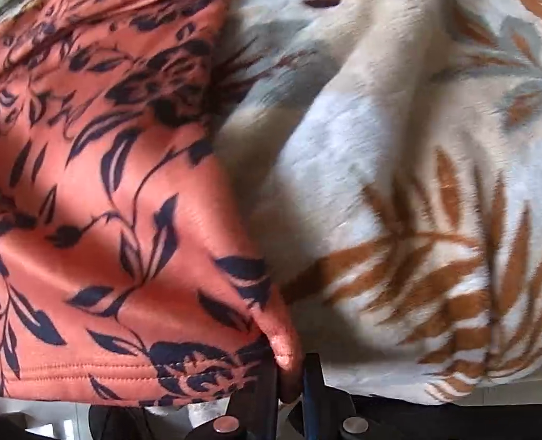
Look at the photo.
Q: How far away from the viewer does the spot at pixel 91,52 sit?
A) 126 mm
B) 200 mm
A: B
Q: What is the distance between the camera and the spot at pixel 187,317?
A) 266 mm
B) 121 mm
A: B
Q: How far is the spot at pixel 501,300 to the spot at pixel 172,249?
A) 276 mm
B) 156 mm
A: B
Q: From this vantage point, how far off is the spot at pixel 352,341?
A) 131 mm
B) 29 mm
C) 62 mm
D) 14 mm
A: A
Q: I need to know if the spot at pixel 172,249 is closer than 89 mm to the camera.
A) No
B) Yes
A: A
Q: how far away is the spot at pixel 505,262 from the camera in this shot
A) 131 mm
B) 86 mm
C) 198 mm
A: A
Q: How far back from the lens is the spot at pixel 501,300?
A) 128 mm
B) 185 mm
C) 88 mm
D) 61 mm
A: A
Q: In this picture, how far from the camera is the spot at pixel 204,141?
A) 239 mm
B) 140 mm
A: B
